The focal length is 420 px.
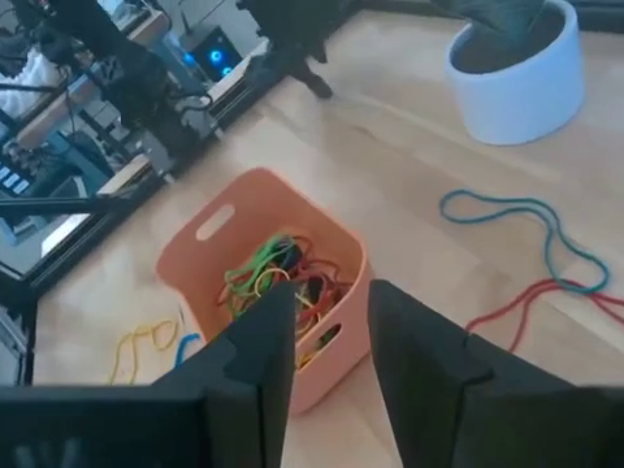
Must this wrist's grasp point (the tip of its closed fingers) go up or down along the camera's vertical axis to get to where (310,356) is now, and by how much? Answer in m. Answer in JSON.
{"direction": "down", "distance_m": 0.061}

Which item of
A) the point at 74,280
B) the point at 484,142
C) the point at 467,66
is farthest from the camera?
the point at 74,280

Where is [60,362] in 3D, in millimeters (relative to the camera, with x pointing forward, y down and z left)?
(521, 162, 319)

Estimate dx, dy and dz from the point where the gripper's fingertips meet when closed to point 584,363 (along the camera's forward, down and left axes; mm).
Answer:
(138, 56, -150)

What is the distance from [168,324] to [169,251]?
0.103 m

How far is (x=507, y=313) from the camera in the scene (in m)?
0.286

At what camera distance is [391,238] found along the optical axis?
1.229ft

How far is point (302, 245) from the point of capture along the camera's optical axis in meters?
0.421

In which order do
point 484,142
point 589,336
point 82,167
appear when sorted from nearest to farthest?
point 589,336
point 484,142
point 82,167

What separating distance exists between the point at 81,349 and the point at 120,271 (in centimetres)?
11.5

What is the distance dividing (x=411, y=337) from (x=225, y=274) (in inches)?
14.67

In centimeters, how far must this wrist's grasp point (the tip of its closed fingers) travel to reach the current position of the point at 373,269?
25.8

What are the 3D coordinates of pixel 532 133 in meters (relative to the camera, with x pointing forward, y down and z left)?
(0.355, -0.083, -0.182)

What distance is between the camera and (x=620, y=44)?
37.4 centimetres

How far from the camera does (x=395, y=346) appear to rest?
0.089m

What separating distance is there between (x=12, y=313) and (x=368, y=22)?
71.3 centimetres

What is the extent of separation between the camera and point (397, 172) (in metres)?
0.422

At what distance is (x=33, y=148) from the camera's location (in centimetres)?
165.4

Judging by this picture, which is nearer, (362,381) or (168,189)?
(362,381)

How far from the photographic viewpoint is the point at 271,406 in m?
0.066

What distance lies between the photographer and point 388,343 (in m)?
0.095

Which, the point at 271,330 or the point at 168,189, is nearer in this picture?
the point at 271,330

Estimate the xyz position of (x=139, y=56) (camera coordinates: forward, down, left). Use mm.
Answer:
(576, -247, 240)

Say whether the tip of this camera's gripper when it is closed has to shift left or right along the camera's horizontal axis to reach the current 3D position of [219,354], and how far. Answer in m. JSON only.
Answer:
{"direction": "left", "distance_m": 0.021}

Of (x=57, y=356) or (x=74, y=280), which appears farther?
(x=74, y=280)

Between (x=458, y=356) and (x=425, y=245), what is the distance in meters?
0.293

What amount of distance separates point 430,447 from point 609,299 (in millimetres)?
245
